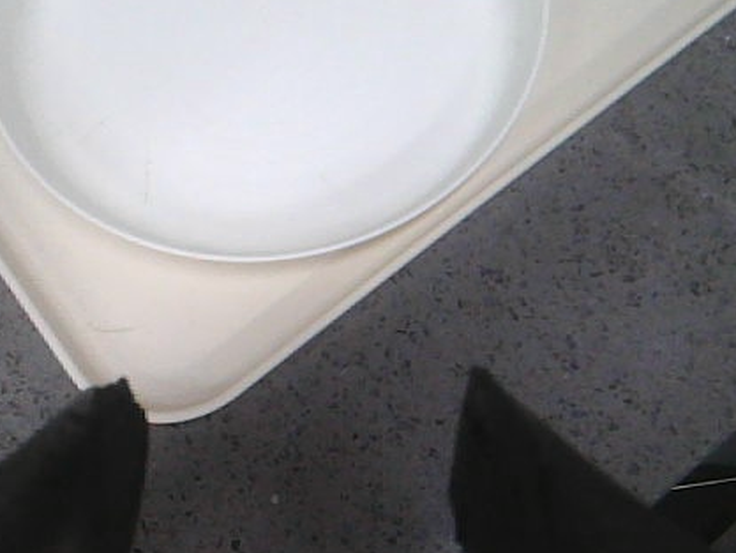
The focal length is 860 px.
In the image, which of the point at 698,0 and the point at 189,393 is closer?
the point at 189,393

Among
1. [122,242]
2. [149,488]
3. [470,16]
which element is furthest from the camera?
[470,16]

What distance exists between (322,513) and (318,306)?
0.198 ft

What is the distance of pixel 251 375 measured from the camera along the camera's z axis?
0.837ft

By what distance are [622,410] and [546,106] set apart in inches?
3.92

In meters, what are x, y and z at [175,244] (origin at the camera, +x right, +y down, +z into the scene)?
(-0.059, -0.010, 0.263)

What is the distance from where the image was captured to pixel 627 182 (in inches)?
11.06

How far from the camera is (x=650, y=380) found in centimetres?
26.1

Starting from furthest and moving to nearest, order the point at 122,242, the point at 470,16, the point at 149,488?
the point at 470,16 → the point at 122,242 → the point at 149,488

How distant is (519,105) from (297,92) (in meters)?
0.072

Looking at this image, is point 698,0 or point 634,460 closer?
point 634,460

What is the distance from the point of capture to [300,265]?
0.270 meters

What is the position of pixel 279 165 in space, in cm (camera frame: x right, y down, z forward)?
(-2.9, -3.6, 27.9)

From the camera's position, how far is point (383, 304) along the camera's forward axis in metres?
0.267

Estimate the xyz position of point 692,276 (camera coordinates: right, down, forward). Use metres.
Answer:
(0.097, 0.000, 0.271)

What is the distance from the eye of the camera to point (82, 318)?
264 mm

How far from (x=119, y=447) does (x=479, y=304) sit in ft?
0.573

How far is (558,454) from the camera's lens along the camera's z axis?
0.322ft

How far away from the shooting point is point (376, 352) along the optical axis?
0.861 feet

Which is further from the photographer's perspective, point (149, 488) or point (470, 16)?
point (470, 16)

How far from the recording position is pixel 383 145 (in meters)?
0.281

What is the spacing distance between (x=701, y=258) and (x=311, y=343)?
12.1 cm

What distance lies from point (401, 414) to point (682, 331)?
0.086m
